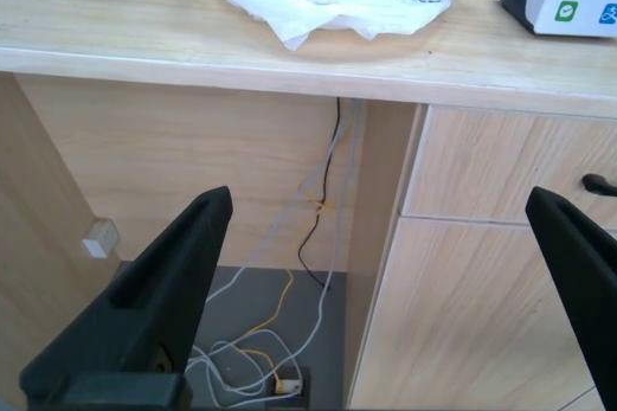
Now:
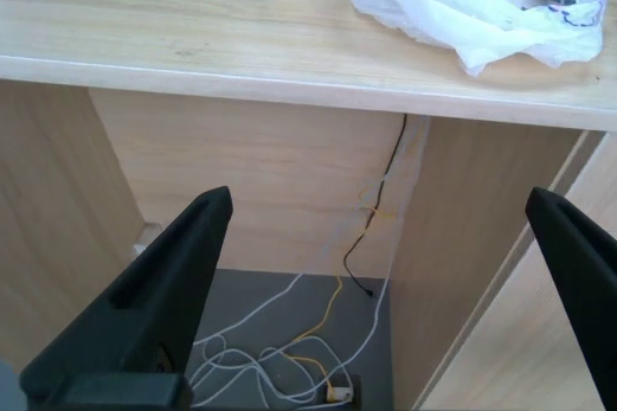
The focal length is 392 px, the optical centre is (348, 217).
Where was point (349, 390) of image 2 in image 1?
[299, 382]
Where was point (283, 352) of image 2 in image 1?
[234, 345]
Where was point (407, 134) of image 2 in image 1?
[343, 122]
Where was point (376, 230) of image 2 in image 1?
[325, 223]
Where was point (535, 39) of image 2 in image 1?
[344, 11]
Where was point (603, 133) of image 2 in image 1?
[426, 105]
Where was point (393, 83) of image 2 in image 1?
[206, 58]
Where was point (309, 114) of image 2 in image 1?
[242, 105]
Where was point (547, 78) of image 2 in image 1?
[371, 52]
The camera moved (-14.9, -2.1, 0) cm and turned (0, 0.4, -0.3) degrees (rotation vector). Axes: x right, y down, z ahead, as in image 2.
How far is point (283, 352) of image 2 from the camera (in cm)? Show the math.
Same point in image 1: (234, 345)
Lens distortion: small
Corrected for the turn = (234, 345) rotated by (0, -0.4, 0.3) degrees = (230, 345)
Shift in x = 230 − 283 = -53 px
Pixels from centre = 230 − 348 = -118 px
Depth = (focal length × move right − pixels from centre × move ahead) ÷ shift = (392 × (-14.9) − (-118) × 0) ÷ (-53) = (-5840.8 − 0) ÷ (-53) = -5840.8 ÷ (-53) = 110.2 cm
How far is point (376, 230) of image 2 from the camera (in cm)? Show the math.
Same point in image 1: (325, 223)
Lens distortion: small
Corrected for the turn = (325, 223) rotated by (0, -0.4, 0.3) degrees = (322, 223)
Shift in x = 322 − 376 = -54 px
Pixels from centre = 322 − 348 = -26 px
Depth = (focal length × move right − pixels from centre × move ahead) ÷ shift = (392 × (-14.9) − (-26) × 0) ÷ (-54) = (-5840.8 − 0) ÷ (-54) = -5840.8 ÷ (-54) = 108.2 cm
